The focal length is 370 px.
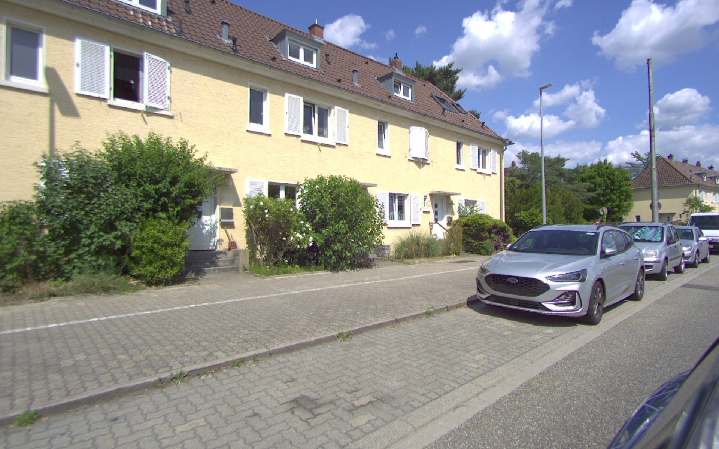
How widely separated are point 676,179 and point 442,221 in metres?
46.7

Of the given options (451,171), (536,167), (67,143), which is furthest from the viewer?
(536,167)

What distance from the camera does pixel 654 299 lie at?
7.38 metres

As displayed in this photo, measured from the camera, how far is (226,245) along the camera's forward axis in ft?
36.6

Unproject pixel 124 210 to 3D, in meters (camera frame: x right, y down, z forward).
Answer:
(-4.58, -0.18, 7.41)

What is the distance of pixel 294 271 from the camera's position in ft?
33.4

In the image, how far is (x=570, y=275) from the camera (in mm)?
5353

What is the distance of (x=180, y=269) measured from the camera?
9.19m

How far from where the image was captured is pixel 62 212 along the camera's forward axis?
734 centimetres

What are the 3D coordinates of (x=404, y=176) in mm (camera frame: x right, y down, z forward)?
(2175, -1850, 16268)

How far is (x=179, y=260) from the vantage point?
7.97m

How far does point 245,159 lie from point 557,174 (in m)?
44.0

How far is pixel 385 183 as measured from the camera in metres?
15.5

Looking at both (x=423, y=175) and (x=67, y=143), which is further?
(x=423, y=175)

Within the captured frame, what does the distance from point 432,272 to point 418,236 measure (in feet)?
13.4

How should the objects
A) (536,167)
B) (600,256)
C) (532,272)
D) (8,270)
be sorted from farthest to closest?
(536,167), (8,270), (600,256), (532,272)

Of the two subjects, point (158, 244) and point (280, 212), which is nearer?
point (158, 244)

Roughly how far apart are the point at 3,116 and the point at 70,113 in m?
1.20

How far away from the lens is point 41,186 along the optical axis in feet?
26.8

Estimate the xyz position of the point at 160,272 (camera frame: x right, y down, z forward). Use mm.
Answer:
(-4014, 1042, 7699)

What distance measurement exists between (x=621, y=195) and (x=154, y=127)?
57200mm

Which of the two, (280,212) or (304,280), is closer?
(304,280)

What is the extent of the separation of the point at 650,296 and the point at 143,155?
36.0 ft
